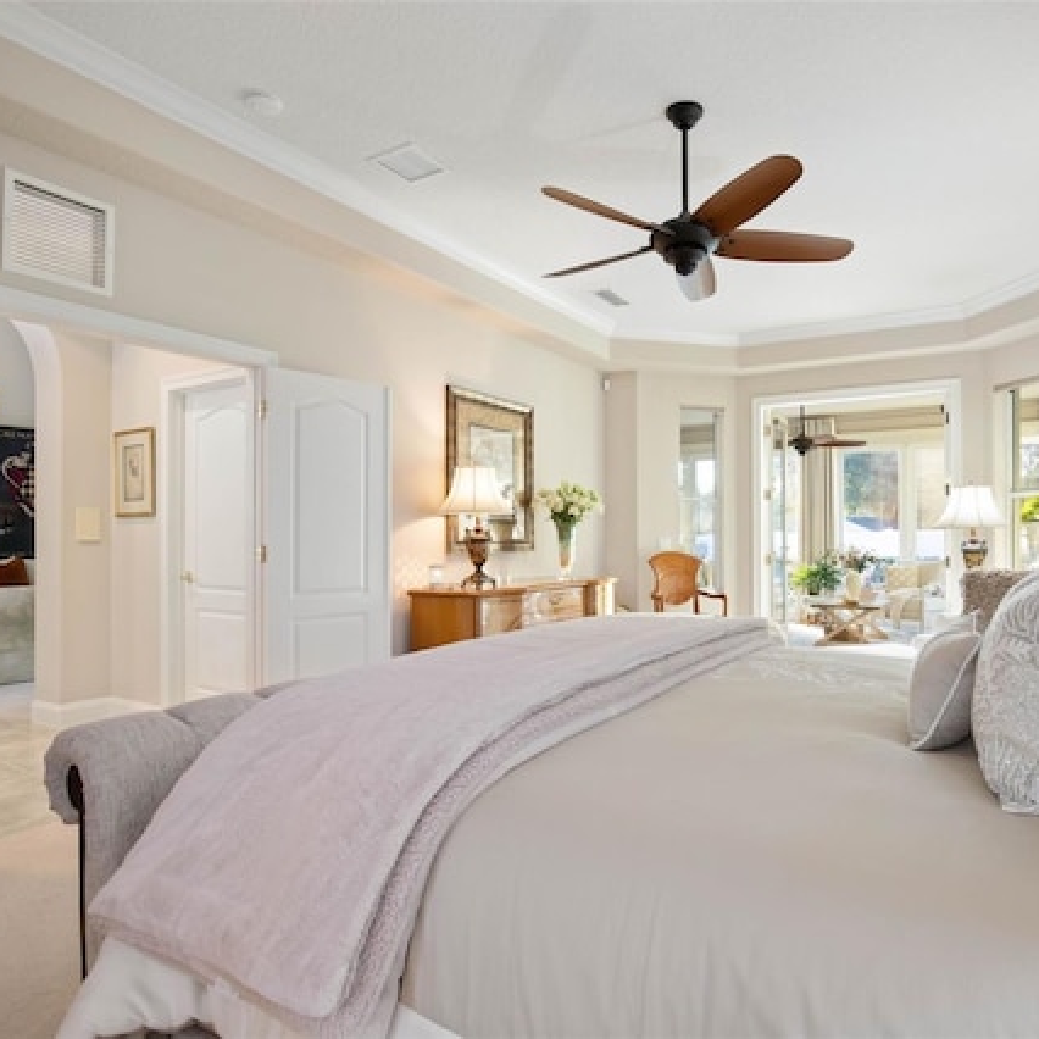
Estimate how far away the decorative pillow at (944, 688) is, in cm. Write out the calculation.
Endpoints: (954, 626), (940, 750)
Actual size ≈ 23.2 cm
Size in pixels = √((954 − 940)² + (750 − 626)²) = 125 px
Focal length ≈ 750 px
Depth = focal length × actual size / size in pixels = 750 × 23.2 / 125 = 139.2 cm
